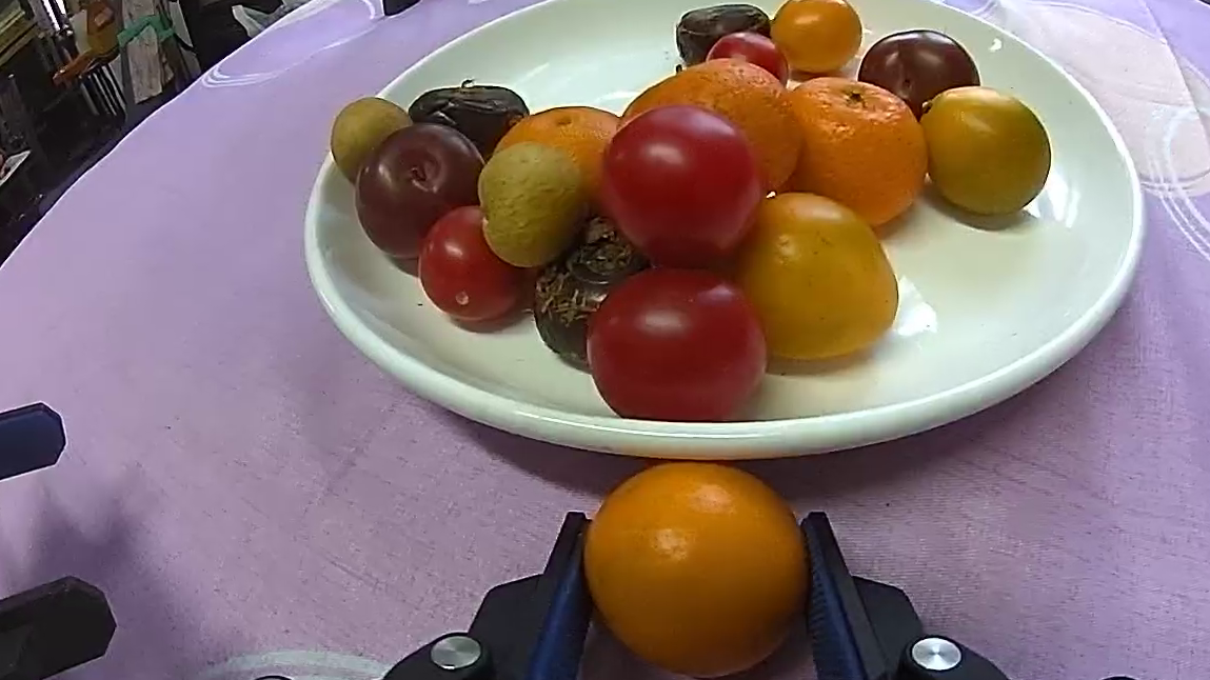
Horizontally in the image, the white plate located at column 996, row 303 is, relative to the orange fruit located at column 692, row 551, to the right.
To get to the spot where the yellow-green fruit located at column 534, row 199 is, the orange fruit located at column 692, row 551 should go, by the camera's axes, 0.034 m to the left, 0.063 m up and 0.036 m forward.
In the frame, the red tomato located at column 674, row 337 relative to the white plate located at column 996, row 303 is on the left.
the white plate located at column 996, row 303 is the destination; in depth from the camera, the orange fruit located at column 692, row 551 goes farther
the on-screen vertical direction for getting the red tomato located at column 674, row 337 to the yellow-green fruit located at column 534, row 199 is up
